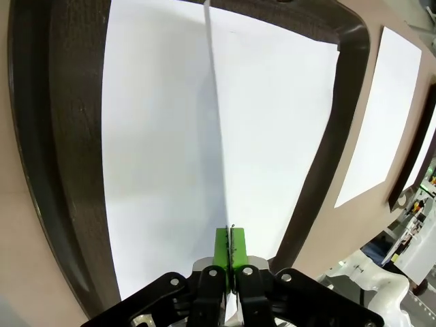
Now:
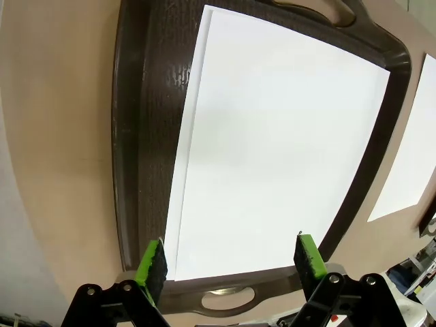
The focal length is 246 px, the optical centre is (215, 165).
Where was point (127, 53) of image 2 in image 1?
[24, 67]
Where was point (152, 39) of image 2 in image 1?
[54, 44]
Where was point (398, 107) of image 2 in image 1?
[357, 87]
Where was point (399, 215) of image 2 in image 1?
[367, 195]
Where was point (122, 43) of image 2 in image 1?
[17, 56]
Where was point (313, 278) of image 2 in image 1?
on the gripper
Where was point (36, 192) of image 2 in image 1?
out of view
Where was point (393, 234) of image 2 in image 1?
[363, 213]
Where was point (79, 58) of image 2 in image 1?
out of view
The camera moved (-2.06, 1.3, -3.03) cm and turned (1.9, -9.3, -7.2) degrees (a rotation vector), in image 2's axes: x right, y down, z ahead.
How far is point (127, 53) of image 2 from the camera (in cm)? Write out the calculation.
In image 1: (24, 67)
Lens distortion: too large to triangulate
Depth ≈ 14.3 cm
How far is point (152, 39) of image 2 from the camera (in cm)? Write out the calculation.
In image 1: (54, 44)
Lens distortion: too large to triangulate
Depth ≈ 15.6 cm
